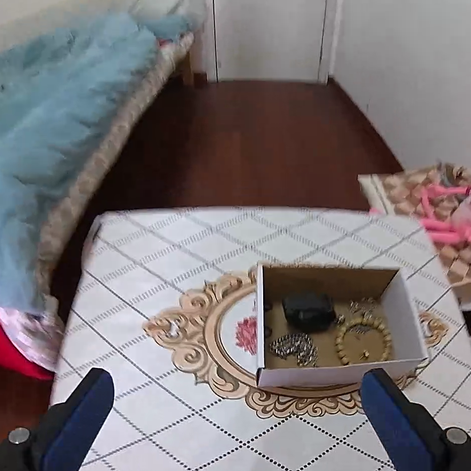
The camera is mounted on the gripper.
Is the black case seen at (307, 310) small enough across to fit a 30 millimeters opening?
no
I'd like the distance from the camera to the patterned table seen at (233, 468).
287 millimeters
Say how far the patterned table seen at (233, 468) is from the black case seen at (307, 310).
192 millimeters
